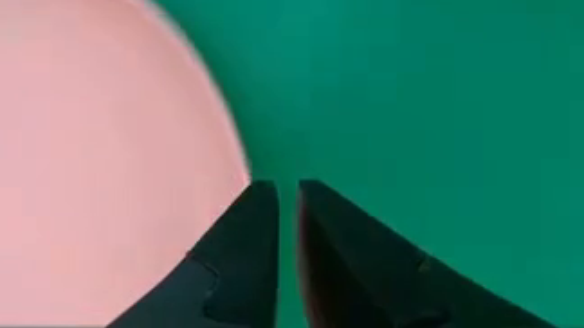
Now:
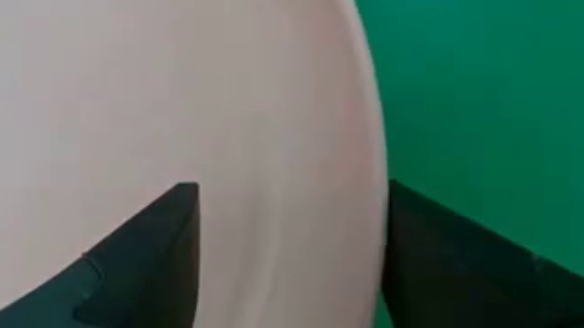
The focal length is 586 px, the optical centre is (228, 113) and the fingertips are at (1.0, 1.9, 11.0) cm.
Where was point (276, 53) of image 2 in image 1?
[186, 115]
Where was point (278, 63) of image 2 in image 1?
[188, 122]
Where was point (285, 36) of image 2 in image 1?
[189, 104]
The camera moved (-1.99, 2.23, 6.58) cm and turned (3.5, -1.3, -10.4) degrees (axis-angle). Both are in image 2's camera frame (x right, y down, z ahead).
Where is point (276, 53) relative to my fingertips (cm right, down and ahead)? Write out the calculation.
In image 1: (186, 115)
Lens distortion: small
Without the rotation = (186, 115) rotated by (-3.5, 1.3, 10.4) degrees = (196, 144)
Disparity in y = 144 - 53 = 91 px
Pixels from centre = 144 - 113 = 31 px
Depth = (focal length * move down - pixels from centre * move ahead) / disparity = (586 * 2.23 - 31 * 6.58) / 91 = (1306.78 - 203.98) / 91 = 1102.8 / 91 = 12.1 cm
Right of the camera = (x - centre x) * depth / focal length = (276 - 228) * 12.1 / 586 = 1.0 cm
Down from the camera = (y - centre y) * depth / focal length = (53 - 113) * 12.1 / 586 = -1.2 cm
Offset = (right, down, depth) - fingertips = (1.0, -1.2, 12.1) - (1.0, 1.9, 11.0) = (0.0, -3.1, 1.1) cm
Between the fingers? no
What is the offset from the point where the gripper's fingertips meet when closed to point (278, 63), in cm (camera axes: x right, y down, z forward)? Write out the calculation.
In image 1: (188, 122)
Lens distortion: small
Without the rotation = (188, 122) rotated by (-3.5, 1.3, 10.4) degrees = (197, 151)
Disparity in y = 151 - 63 = 88 px
Pixels from centre = 151 - 113 = 38 px
Depth = (focal length * move down - pixels from centre * move ahead) / disparity = (586 * 2.23 - 38 * 6.58) / 88 = (1306.78 - 250.04) / 88 = 1056.74 / 88 = 12.0 cm
Right of the camera = (x - centre x) * depth / focal length = (278 - 228) * 12.0 / 586 = 1.0 cm
Down from the camera = (y - centre y) * depth / focal length = (63 - 113) * 12.0 / 586 = -1.0 cm
Offset = (right, down, depth) - fingertips = (1.0, -1.0, 12.0) - (1.0, 1.9, 11.0) = (0.0, -2.9, 1.0) cm
Between the fingers? no
